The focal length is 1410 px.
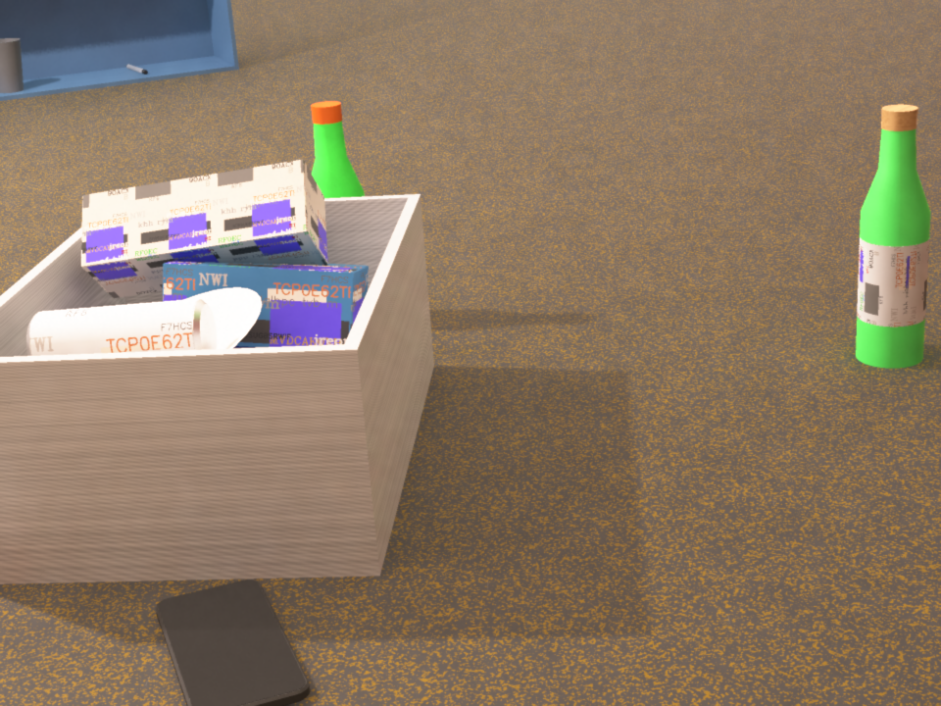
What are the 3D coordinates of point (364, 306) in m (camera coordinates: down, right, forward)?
(-0.033, -0.076, 1.011)

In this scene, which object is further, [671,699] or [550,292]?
[550,292]

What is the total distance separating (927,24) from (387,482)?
96.35 inches

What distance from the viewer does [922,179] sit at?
188.1cm

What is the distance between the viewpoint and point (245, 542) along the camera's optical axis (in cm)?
98.8

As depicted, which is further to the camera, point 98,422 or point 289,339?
point 289,339

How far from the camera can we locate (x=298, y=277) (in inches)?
46.30

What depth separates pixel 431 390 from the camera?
130.3 centimetres

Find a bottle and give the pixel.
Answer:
(894,250)

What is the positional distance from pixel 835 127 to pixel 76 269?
1364 millimetres

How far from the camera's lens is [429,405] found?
4.169 feet

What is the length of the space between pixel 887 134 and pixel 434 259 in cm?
61.9

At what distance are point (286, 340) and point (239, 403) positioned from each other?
9.36 inches

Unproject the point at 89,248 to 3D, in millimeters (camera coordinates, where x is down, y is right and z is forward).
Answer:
(-89, -325, 1207)

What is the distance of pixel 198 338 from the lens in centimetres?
104.9

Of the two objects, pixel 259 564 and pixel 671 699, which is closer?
pixel 671 699

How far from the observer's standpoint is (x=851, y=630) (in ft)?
2.912

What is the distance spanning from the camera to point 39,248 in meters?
1.850
